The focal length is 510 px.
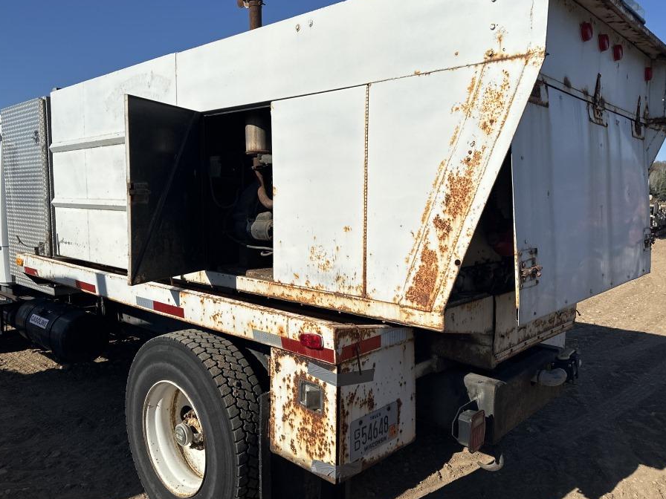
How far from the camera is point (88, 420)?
4304 millimetres

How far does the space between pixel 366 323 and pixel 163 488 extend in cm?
163

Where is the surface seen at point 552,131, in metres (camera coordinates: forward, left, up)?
(2.50, -1.06, 0.57)

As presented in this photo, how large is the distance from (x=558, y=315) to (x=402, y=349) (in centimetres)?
128

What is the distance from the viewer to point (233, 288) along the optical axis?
3.19 meters

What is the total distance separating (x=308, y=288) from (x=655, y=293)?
9717mm

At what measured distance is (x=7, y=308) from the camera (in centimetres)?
525

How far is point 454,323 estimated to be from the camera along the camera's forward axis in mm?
2403

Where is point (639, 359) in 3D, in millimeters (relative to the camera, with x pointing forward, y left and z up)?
(5991, -3501, -1262)

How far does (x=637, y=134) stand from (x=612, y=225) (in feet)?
2.64

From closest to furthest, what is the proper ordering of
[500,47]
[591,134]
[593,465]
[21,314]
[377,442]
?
[500,47] < [377,442] < [591,134] < [593,465] < [21,314]

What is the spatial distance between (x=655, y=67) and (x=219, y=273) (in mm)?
3271

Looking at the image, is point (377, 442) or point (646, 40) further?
point (646, 40)

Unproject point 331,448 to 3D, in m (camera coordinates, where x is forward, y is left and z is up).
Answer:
(2.26, 0.01, -0.87)

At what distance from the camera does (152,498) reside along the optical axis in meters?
3.07

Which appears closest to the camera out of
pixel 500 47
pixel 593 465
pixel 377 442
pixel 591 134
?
pixel 500 47

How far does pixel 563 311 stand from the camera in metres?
3.26

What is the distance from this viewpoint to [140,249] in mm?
2875

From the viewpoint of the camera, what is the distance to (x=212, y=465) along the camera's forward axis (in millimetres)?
2688

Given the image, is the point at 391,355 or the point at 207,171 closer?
the point at 391,355

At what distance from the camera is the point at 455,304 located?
2.39 metres

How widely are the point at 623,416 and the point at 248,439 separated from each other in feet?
11.7

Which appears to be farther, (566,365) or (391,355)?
(566,365)
